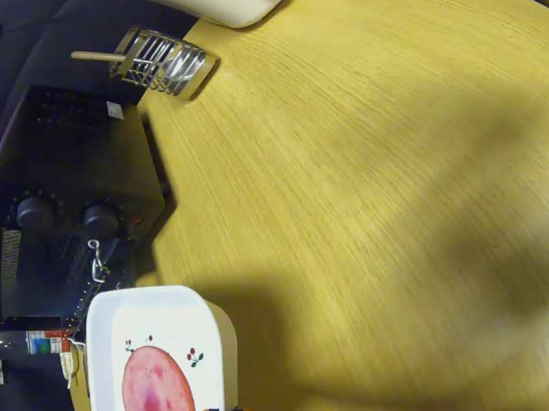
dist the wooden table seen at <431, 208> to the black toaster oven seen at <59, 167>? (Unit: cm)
29.9 cm
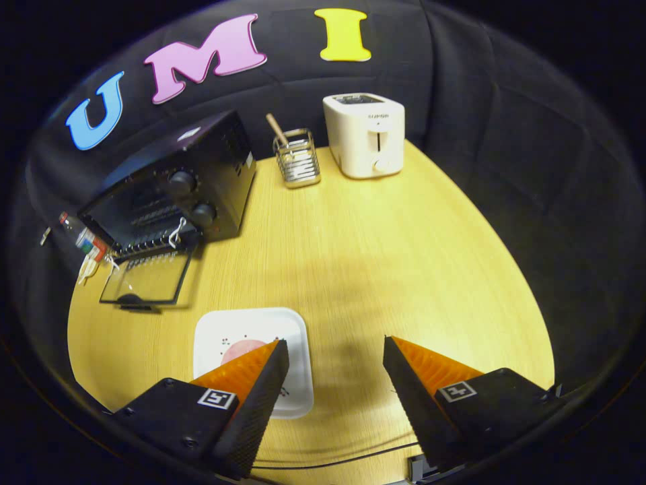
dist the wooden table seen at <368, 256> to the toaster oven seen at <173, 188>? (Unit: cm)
29.4 cm
